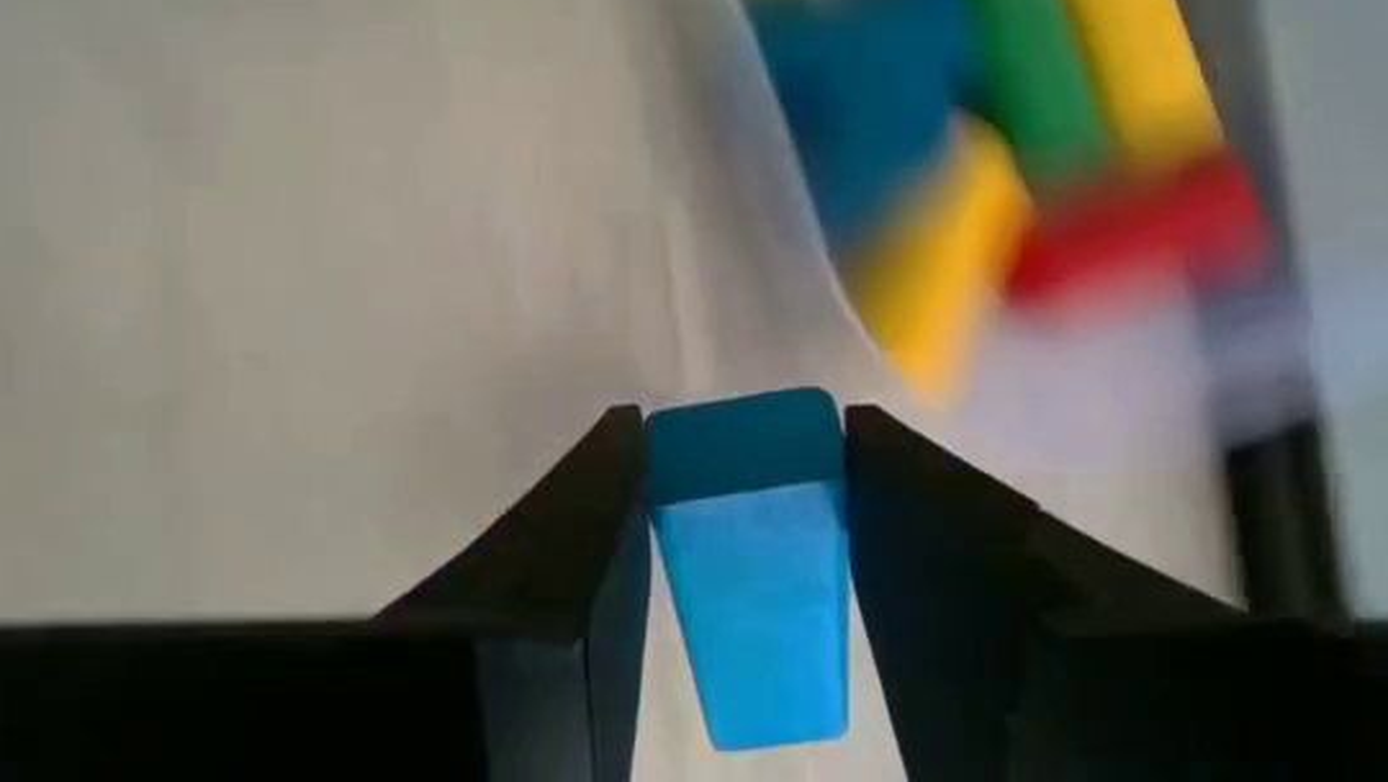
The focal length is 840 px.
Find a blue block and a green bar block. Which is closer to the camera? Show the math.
Blue block: at (744, 451), depth: about 10.3 cm
Green bar block: at (1042, 91), depth: about 21.2 cm
Comparison: 10.3 < 21.2
Answer: blue block
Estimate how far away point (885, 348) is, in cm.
19.5
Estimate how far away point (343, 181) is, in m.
0.22
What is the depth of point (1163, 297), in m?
0.25
